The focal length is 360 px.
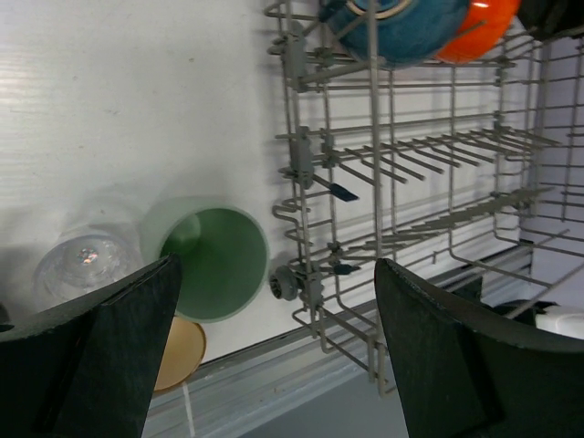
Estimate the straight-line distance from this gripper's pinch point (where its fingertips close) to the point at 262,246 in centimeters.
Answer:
9.9

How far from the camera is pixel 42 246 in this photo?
0.26 metres

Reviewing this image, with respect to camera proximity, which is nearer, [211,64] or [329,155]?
[211,64]

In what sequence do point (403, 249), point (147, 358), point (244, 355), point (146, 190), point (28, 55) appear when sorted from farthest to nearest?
point (403, 249)
point (244, 355)
point (146, 190)
point (28, 55)
point (147, 358)

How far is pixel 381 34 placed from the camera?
0.857ft

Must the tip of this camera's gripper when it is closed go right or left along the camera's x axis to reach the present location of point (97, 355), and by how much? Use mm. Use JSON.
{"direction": "left", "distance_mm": 42}

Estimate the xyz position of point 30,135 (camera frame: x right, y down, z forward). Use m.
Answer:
(-0.182, -0.060, 0.246)

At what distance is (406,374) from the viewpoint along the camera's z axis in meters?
0.11

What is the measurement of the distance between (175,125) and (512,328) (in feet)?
0.93

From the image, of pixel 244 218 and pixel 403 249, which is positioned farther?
pixel 403 249

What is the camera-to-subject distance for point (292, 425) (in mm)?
435

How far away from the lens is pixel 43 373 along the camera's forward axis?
69 millimetres

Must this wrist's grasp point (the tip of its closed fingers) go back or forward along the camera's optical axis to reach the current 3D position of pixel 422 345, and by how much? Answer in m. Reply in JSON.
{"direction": "back", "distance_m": 0.053}

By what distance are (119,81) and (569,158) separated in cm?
62.4

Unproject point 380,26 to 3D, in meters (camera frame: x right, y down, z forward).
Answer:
(0.065, -0.141, 0.257)

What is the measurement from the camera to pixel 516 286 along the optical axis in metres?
0.70

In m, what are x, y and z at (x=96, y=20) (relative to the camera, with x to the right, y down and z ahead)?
(-0.140, -0.145, 0.254)

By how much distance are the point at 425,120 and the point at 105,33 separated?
1.169 ft

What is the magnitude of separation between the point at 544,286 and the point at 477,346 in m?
0.80

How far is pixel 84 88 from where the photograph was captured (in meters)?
0.26

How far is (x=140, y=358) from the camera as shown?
112 millimetres

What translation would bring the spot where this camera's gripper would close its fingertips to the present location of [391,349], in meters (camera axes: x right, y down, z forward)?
(0.042, 0.028, -0.023)

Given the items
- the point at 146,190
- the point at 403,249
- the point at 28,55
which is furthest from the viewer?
the point at 403,249

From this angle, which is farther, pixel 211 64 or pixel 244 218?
pixel 211 64

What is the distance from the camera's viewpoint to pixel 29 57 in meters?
0.24

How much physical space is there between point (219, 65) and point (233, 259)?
0.552 ft

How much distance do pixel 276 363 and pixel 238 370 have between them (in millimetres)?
46
